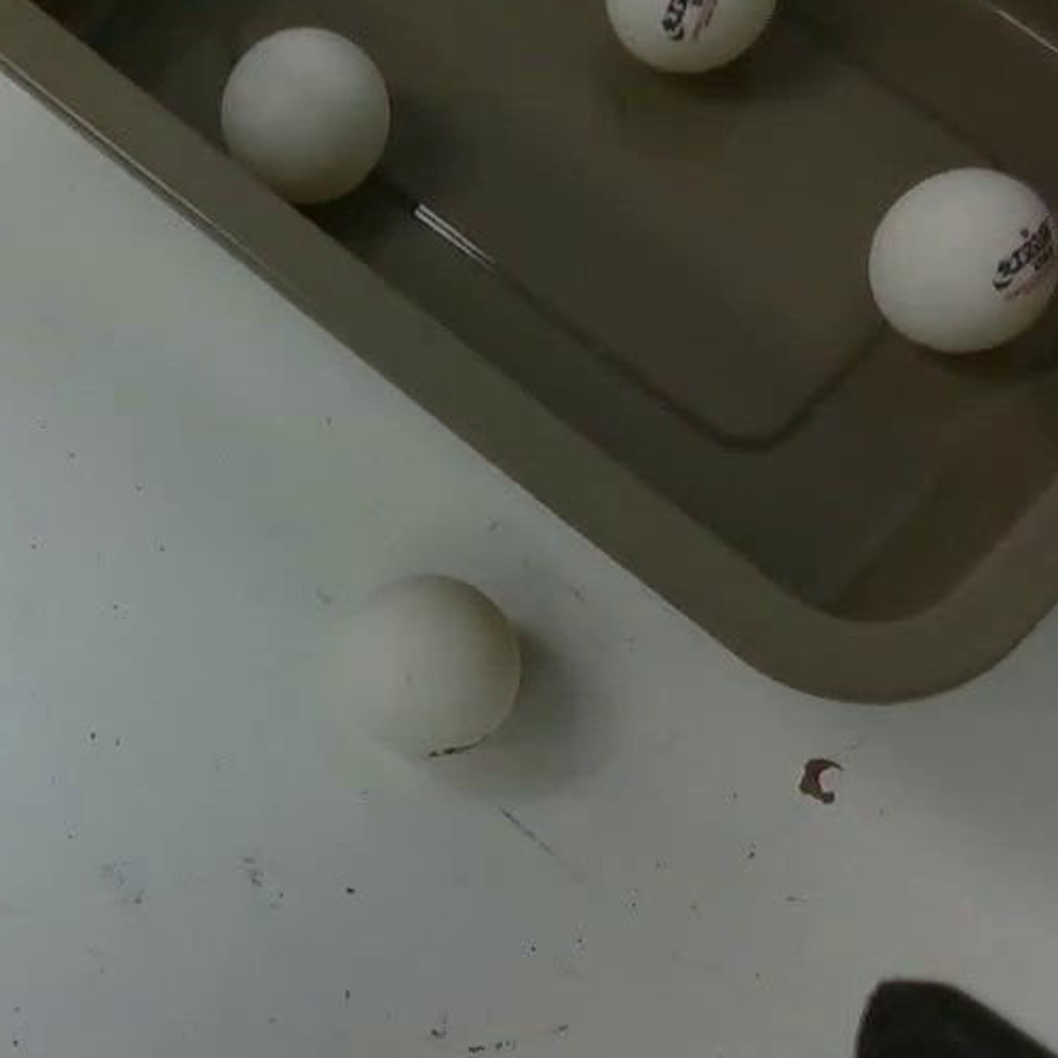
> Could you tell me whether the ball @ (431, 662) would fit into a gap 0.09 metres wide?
Yep
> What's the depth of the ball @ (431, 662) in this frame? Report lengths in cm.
41 centimetres
